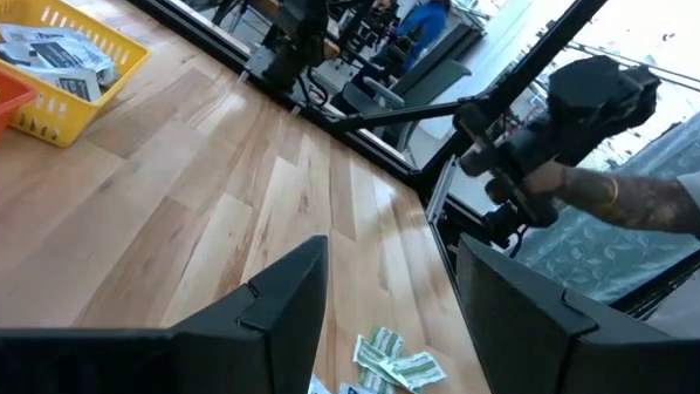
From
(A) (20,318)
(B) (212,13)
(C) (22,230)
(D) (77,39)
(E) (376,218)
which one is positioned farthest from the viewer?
(B) (212,13)

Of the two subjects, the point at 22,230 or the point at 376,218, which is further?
the point at 376,218

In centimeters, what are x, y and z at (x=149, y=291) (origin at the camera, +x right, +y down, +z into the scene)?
(-14.1, 6.6, 26.9)

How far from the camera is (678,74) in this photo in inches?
118.65

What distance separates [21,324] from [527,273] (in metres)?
0.257

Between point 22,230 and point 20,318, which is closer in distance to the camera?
point 20,318

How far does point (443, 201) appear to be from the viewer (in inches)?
29.99

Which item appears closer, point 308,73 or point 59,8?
point 59,8

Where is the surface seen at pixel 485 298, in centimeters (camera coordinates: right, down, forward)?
(3.1, 2.3, 8.6)

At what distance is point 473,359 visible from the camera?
1.514 ft

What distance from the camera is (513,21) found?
3745 mm

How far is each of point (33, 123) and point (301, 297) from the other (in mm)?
332

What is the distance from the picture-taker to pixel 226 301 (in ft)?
0.226

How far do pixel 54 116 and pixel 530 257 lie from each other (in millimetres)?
2499

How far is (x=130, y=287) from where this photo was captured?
263 mm

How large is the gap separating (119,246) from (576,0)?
0.738 m

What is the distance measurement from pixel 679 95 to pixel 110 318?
13.292ft

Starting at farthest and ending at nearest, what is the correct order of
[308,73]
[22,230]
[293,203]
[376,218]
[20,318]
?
1. [308,73]
2. [376,218]
3. [293,203]
4. [22,230]
5. [20,318]

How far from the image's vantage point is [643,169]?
79.11 inches

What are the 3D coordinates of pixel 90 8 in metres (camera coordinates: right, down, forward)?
(-0.358, -0.259, 0.527)

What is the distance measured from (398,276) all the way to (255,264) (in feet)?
0.707

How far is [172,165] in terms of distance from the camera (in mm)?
387

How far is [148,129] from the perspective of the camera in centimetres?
40.5
